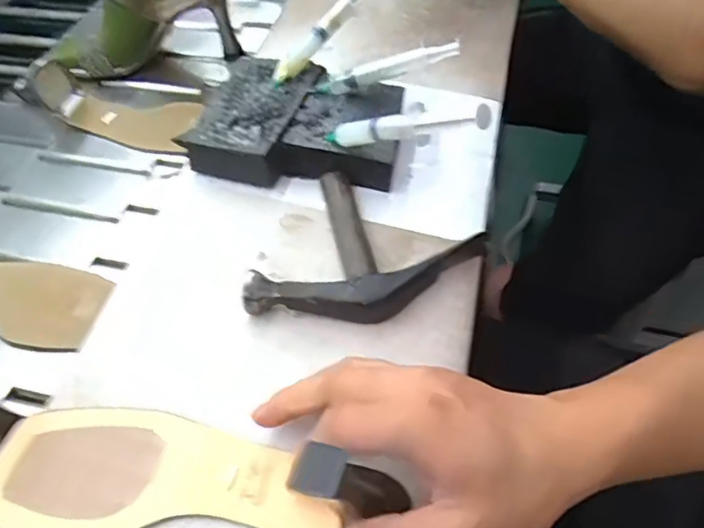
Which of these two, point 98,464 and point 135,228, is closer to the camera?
point 98,464

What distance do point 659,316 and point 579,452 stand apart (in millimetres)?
891

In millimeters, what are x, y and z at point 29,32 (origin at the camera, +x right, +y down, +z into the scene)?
(-421, -303, 772)

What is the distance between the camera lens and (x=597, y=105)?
0.876 m

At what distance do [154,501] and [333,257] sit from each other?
7.52 inches

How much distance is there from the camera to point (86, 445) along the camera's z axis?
345 millimetres

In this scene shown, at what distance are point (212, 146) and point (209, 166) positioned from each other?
0.066 feet

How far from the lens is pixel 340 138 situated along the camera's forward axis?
445 millimetres

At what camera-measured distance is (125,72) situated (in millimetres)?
665

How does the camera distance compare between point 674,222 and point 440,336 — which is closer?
point 440,336

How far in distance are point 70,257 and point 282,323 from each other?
0.237 metres

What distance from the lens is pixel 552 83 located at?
2.867ft

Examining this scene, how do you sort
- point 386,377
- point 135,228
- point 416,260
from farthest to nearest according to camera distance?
point 135,228 → point 416,260 → point 386,377

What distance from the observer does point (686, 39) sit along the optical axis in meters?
0.548

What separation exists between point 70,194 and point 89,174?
1.12 inches

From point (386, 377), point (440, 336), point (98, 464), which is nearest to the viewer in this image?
point (386, 377)

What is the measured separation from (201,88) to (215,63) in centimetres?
5.4

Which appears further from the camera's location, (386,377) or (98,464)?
(98,464)

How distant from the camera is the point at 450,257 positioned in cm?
41.6

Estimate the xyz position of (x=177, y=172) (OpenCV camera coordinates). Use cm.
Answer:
(-16.8, -8.8, 56.7)

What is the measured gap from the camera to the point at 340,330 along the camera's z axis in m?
0.389

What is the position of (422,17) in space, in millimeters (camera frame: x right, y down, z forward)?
(75, -260, 622)

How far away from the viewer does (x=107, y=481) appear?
33.3 cm
